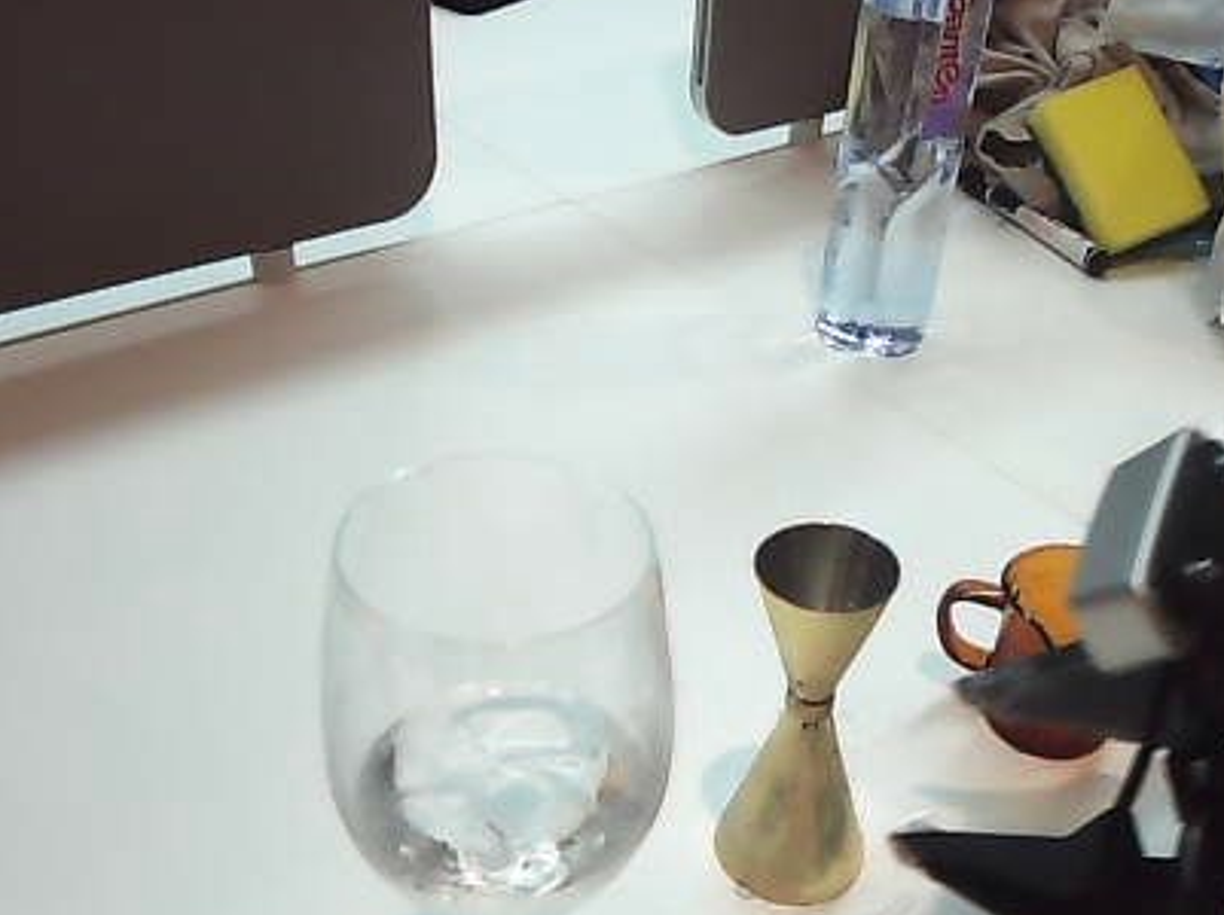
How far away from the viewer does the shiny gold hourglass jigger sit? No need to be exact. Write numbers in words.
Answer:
four hundred fifty-two millimetres
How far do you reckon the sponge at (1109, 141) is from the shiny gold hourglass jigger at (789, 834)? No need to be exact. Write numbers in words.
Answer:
five hundred seventy-five millimetres
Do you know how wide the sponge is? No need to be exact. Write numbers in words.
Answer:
seventy-three millimetres
